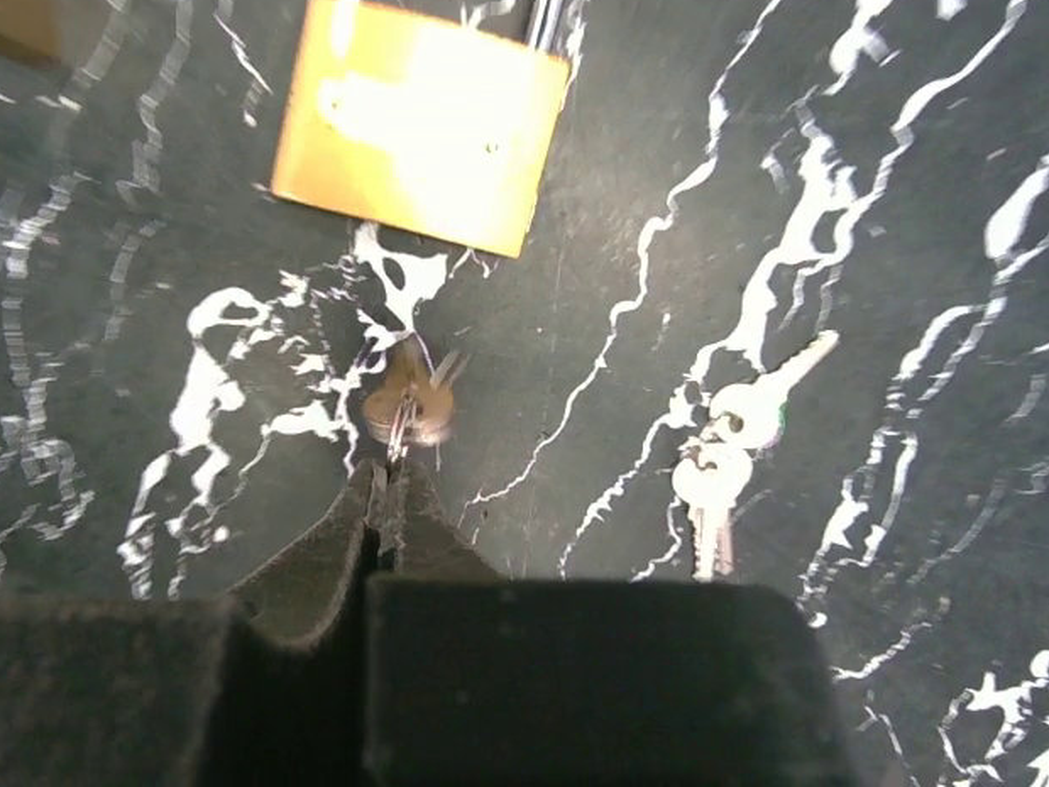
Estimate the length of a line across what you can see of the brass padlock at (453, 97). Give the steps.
Actual size ≈ 6.6 cm
Opposite edges: (297, 64), (555, 120)
Size in pixels = √((555 - 297)² + (120 - 64)²) = 264 px
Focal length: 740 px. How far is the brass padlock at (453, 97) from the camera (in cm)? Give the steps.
Depth = focal length · actual size / size in pixels = 740 · 6.6 / 264 = 18.5 cm
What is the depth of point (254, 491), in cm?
22.0
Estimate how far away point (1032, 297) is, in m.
0.214
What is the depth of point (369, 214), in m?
0.188
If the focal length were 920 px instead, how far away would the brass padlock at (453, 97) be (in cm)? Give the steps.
Depth = focal length · actual size / size in pixels = 920 · 6.6 / 264 = 23.0 cm
